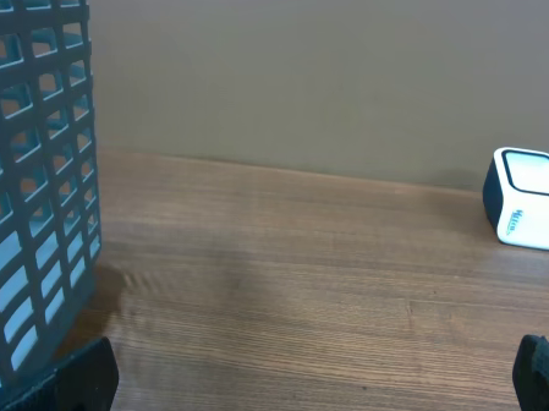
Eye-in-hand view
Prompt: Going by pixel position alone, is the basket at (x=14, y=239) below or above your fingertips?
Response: Above.

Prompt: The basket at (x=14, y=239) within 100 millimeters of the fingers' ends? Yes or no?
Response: No.

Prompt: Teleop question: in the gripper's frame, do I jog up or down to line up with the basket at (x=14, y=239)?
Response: Down.

